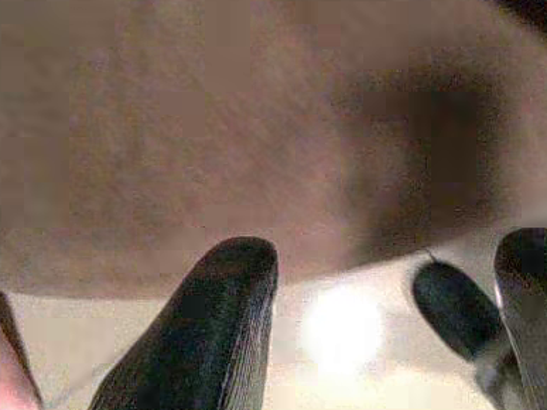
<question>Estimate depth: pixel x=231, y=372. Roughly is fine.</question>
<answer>~3 in.</answer>
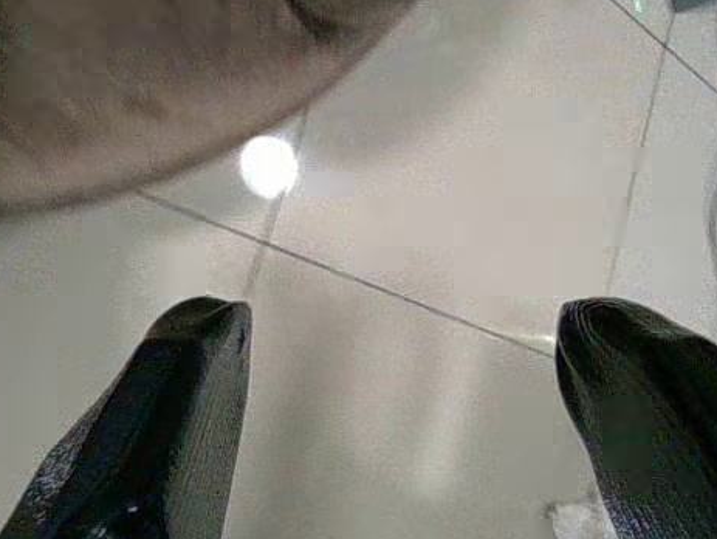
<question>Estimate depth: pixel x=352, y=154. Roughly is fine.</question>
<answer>~30 in.</answer>
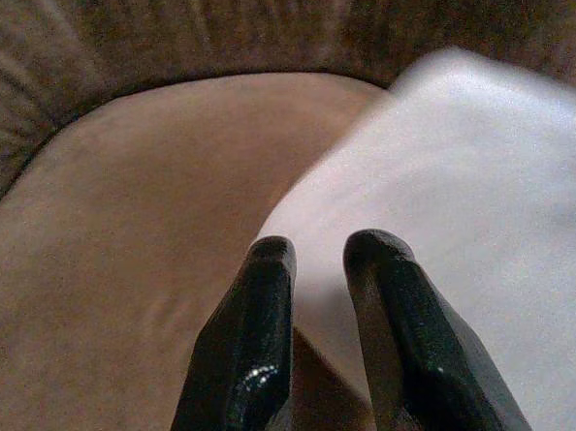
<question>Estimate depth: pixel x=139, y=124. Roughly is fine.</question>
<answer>~18 in.</answer>
